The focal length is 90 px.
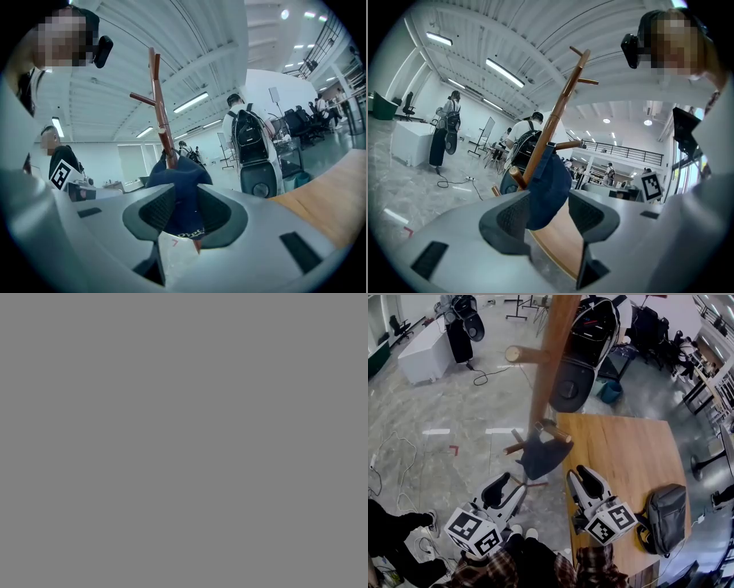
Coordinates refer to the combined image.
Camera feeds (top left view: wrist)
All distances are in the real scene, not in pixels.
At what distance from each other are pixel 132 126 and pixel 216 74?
3820 mm

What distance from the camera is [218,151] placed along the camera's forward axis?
640.4 centimetres

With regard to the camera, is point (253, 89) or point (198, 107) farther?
point (198, 107)

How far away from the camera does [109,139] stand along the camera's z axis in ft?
12.376

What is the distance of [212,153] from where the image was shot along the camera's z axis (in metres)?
6.593

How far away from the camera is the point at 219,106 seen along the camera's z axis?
4.044m

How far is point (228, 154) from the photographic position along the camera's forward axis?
5.935 meters

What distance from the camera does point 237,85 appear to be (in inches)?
97.48

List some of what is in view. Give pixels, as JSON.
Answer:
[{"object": "cap", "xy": [182, 186]}]

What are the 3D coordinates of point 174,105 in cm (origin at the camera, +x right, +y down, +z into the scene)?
(-34.9, -148.7, 305.6)

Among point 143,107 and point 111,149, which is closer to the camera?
point 143,107

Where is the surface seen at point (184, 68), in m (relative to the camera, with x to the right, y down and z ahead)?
(0.009, -1.724, 1.597)

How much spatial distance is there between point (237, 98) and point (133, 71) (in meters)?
2.026

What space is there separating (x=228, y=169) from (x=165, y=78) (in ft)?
14.981

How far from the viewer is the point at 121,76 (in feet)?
4.357

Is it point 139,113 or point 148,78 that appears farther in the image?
point 139,113

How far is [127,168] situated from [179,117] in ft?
13.579

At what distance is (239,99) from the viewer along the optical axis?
0.928m
